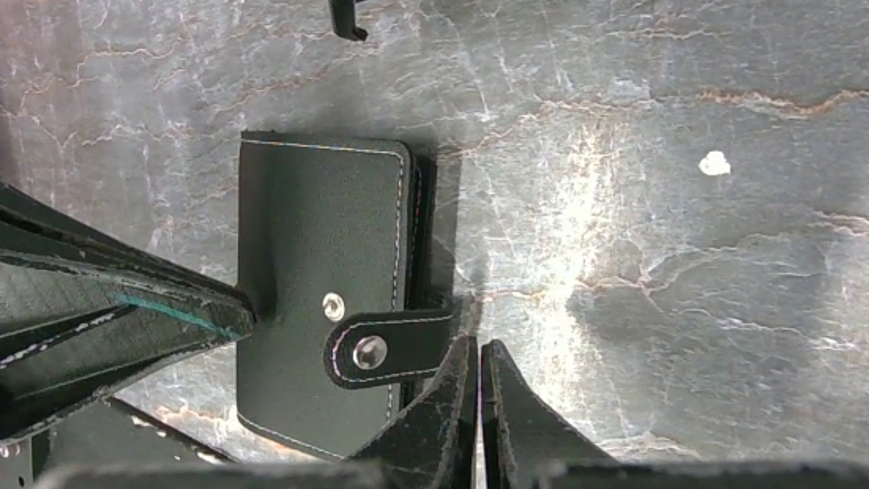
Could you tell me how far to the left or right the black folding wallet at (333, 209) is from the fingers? Left by 44 millimetres
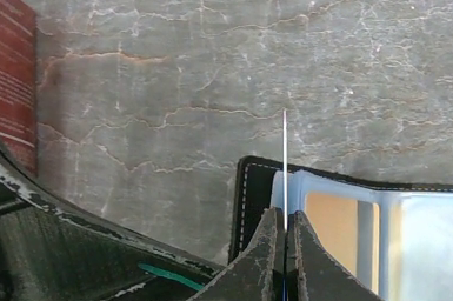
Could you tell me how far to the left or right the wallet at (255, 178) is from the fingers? Left by 12 millimetres
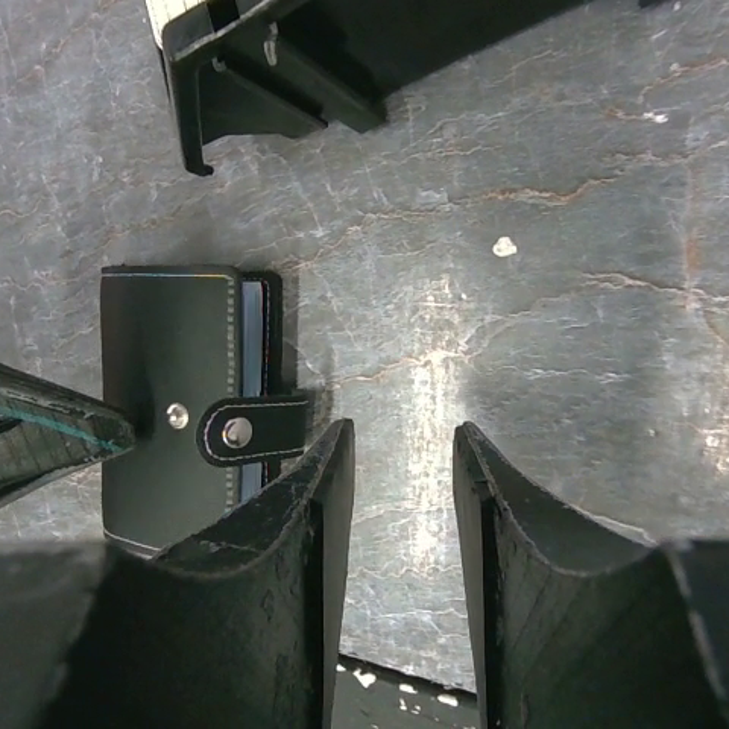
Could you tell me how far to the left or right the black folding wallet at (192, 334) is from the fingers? Left by 72 millimetres
